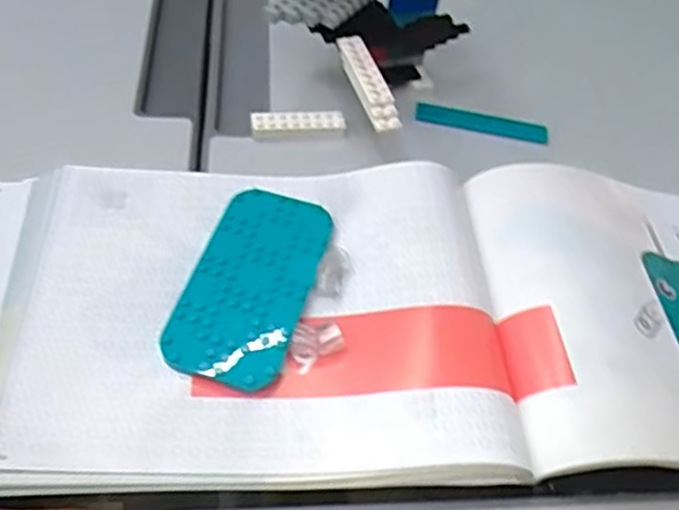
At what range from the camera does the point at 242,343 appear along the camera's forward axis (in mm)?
344

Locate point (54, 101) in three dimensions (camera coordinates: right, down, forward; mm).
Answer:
(-434, -233, 1030)

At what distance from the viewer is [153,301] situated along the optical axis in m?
0.357

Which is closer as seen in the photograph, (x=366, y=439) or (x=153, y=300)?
(x=366, y=439)

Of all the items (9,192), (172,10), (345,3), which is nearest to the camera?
(9,192)

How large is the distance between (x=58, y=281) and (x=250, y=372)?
11.8cm

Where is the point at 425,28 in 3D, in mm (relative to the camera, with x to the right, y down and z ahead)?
(57, -151, 467)

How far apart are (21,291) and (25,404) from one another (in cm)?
6.9

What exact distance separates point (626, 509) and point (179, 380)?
0.224m

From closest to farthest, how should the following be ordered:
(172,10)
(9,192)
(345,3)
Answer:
(9,192) → (345,3) → (172,10)

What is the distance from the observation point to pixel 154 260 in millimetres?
374

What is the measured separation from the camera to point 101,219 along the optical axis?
39.1cm

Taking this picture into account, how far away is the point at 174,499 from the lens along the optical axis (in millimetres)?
306

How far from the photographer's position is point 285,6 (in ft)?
1.424

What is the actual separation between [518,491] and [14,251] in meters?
0.293

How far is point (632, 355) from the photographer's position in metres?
0.367

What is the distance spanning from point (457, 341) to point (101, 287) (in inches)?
7.47

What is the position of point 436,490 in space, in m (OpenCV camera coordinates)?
(0.046, 0.112, 0.329)

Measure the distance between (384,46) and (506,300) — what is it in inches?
7.77

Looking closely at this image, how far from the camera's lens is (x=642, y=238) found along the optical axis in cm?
42.5

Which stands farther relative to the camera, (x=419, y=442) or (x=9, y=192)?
(x=9, y=192)

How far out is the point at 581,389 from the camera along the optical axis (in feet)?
1.136

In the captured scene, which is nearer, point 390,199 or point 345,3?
point 390,199
